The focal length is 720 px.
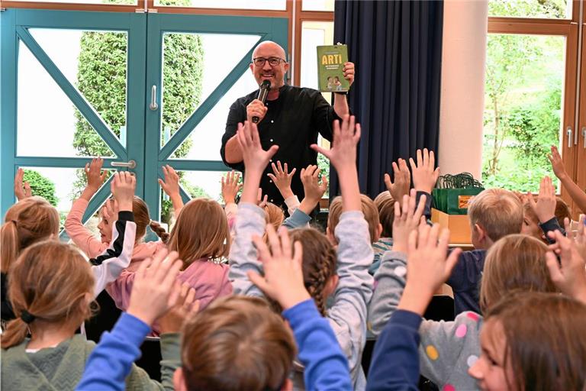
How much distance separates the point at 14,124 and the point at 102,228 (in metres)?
2.80

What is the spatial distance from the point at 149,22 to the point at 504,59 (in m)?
2.76

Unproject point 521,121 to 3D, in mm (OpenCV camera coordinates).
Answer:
(1823, -593, 5719)

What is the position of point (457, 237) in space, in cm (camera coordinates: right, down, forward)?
(96, 24, 420)

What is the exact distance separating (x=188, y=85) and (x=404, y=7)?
1699mm

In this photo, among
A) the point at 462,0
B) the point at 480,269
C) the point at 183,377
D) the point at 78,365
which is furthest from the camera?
the point at 462,0

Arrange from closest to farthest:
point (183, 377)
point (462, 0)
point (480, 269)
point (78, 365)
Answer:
point (183, 377)
point (78, 365)
point (480, 269)
point (462, 0)

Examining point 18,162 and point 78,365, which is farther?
point 18,162

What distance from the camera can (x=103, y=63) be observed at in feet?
17.5

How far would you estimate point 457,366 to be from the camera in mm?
1610

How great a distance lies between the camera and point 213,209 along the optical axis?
7.63 feet

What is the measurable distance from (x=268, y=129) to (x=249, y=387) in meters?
2.93

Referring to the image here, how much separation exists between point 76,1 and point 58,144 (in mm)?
1072

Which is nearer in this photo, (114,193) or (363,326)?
(363,326)

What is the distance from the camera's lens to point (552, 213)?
251cm

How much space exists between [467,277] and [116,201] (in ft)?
3.84

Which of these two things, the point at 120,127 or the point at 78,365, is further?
the point at 120,127

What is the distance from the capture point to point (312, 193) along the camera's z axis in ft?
8.34

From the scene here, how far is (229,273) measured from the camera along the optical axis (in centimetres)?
169

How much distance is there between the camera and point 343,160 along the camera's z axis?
180 cm

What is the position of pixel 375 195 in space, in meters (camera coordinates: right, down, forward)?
(0.60, 0.00, 5.19)

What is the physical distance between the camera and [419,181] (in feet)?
7.06

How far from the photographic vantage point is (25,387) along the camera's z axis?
4.86 feet
